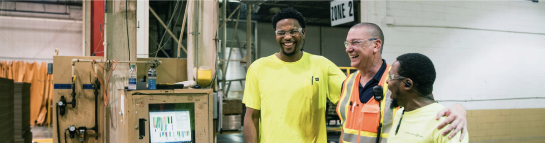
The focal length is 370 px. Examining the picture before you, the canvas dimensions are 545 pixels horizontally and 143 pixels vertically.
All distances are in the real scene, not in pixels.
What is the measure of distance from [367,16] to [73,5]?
13097 millimetres

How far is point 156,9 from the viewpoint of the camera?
12.8 metres

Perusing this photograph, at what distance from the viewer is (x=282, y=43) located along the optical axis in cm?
218

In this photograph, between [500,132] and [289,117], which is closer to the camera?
[289,117]

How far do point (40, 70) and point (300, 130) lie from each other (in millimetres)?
12093

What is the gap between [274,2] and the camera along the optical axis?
12.5 metres

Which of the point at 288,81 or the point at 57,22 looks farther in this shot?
the point at 57,22

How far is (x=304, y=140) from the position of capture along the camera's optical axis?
2.13m

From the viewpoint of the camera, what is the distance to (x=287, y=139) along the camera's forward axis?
2.12 m

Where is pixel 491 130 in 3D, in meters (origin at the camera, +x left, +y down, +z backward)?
(-3.91, 1.06, -6.58)

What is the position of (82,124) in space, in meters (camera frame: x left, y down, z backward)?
(2.49, 0.70, -4.84)

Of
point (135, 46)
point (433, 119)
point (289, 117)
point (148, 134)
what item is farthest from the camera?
point (135, 46)

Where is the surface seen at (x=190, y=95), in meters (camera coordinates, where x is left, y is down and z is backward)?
(0.81, 0.23, -3.67)

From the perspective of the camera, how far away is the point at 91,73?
4.82 m

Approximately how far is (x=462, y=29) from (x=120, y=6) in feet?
18.3

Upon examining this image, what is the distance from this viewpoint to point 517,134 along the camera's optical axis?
6.76m

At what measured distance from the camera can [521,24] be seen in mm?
6773

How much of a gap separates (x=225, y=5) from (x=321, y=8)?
6730 mm

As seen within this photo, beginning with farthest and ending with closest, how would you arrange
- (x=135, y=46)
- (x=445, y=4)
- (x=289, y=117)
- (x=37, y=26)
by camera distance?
(x=37, y=26) → (x=445, y=4) → (x=135, y=46) → (x=289, y=117)

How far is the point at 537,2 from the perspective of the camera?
6.89m

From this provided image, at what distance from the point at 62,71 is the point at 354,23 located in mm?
11139

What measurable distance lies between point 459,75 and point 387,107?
5413mm

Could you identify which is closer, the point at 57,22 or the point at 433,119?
the point at 433,119
